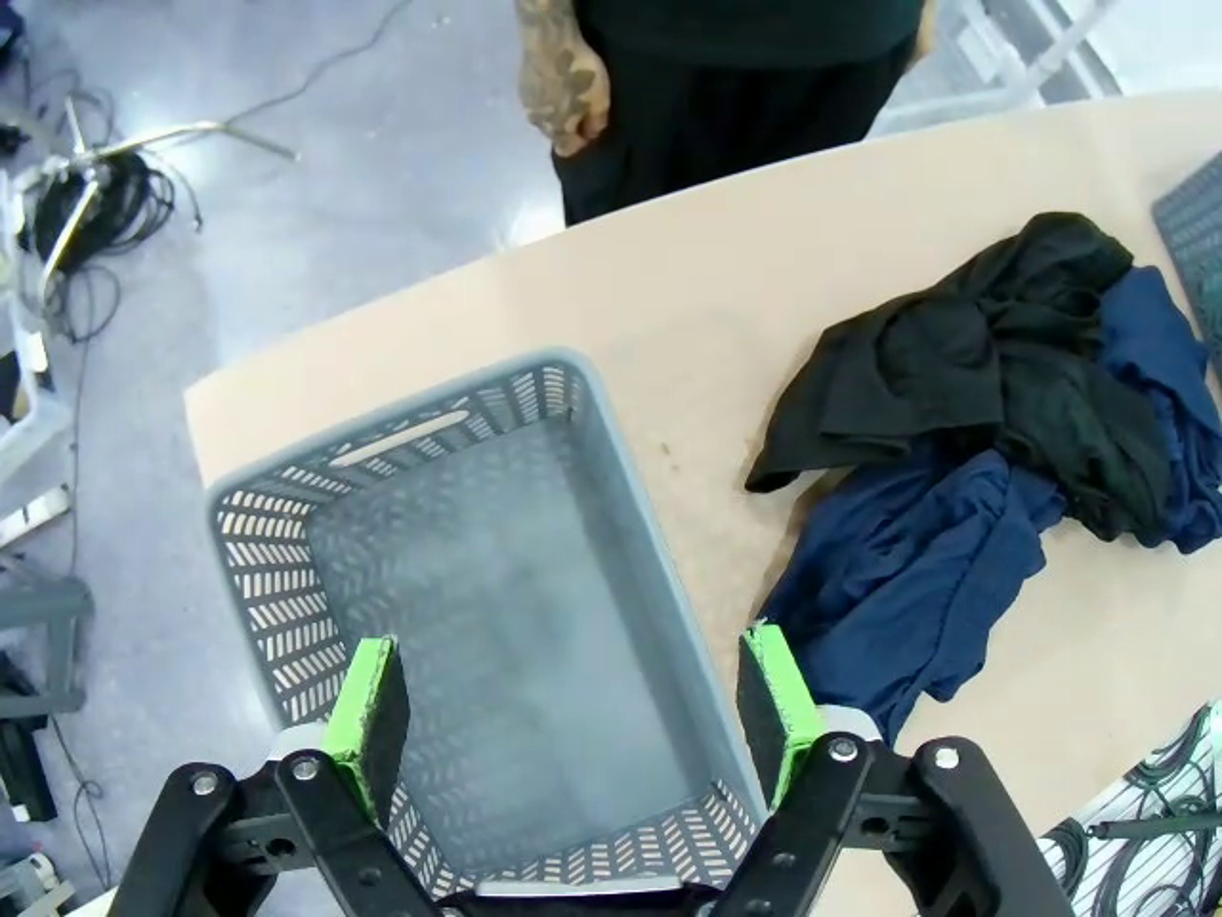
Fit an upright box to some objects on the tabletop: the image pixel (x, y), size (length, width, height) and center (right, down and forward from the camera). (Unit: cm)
navy blue cloth: [892, 591]; [19.0, 13.8, 10.6]; [18.8, 7.1, 40.5] cm

